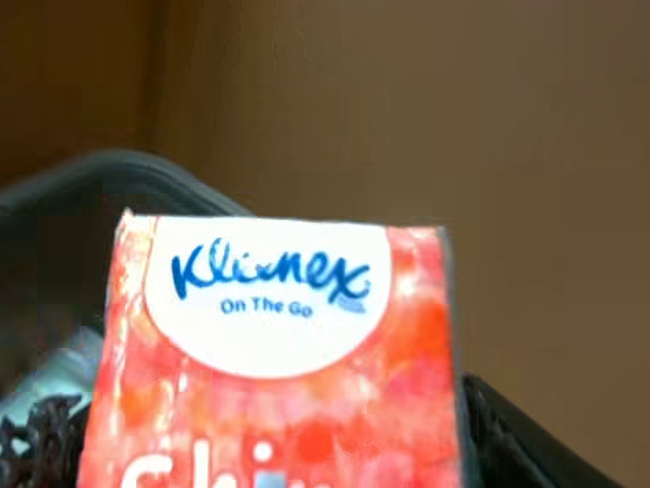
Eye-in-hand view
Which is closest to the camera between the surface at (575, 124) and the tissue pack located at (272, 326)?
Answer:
the tissue pack located at (272, 326)
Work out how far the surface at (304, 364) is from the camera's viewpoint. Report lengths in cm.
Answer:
~6.4 centimetres
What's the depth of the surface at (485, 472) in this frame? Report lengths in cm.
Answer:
~7.0 centimetres
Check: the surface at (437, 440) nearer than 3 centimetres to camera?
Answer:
no
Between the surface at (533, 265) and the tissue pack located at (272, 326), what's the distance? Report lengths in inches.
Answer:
~18.9 inches
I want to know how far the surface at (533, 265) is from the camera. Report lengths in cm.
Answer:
~48.6 centimetres
